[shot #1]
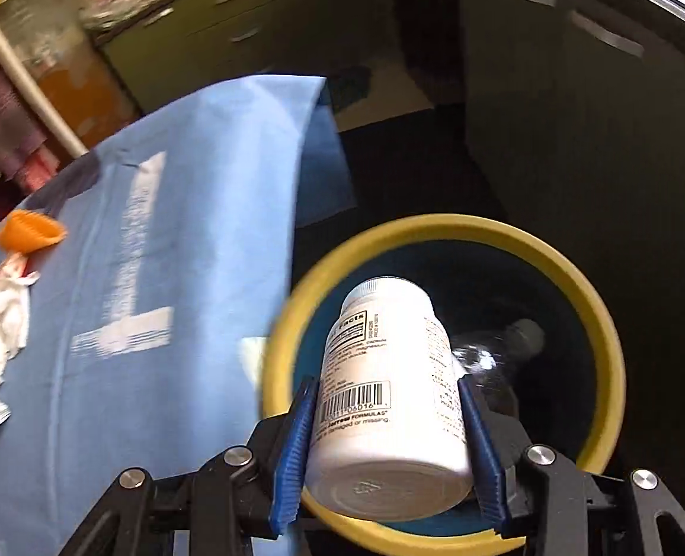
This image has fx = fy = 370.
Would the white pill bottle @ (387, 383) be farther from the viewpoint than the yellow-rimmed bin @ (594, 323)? No.
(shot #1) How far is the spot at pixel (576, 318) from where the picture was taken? The camera is 20.7 cm from the spot at pixel (576, 318).
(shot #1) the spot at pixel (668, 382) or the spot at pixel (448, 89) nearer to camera The spot at pixel (668, 382).
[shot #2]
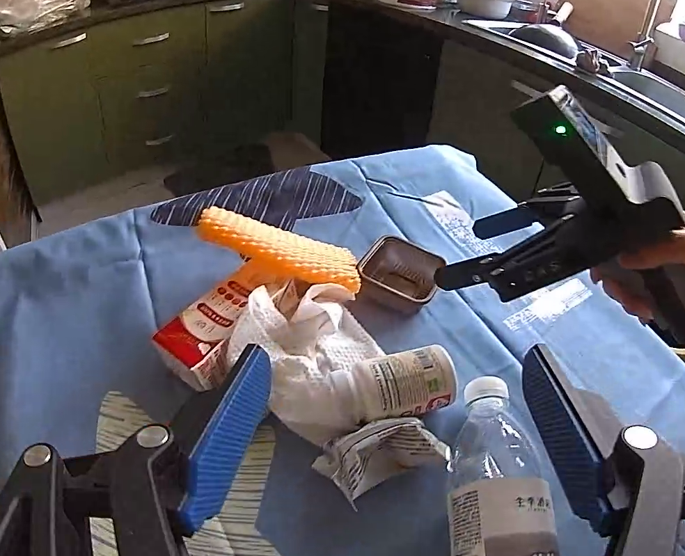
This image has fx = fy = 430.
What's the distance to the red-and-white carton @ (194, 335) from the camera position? About 30.2 cm from the camera.
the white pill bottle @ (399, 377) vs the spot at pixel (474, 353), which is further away That would be the spot at pixel (474, 353).
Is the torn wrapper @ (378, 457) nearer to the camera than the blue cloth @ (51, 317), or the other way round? The torn wrapper is closer to the camera.
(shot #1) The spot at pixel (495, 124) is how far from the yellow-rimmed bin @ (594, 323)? I'd say 74.5 cm.
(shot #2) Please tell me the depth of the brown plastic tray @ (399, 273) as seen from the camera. It's roughly 40.3 cm from the lens.
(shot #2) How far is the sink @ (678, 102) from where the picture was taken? Looks like 83.1 cm.
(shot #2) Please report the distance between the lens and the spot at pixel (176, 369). 30.0 cm or so.
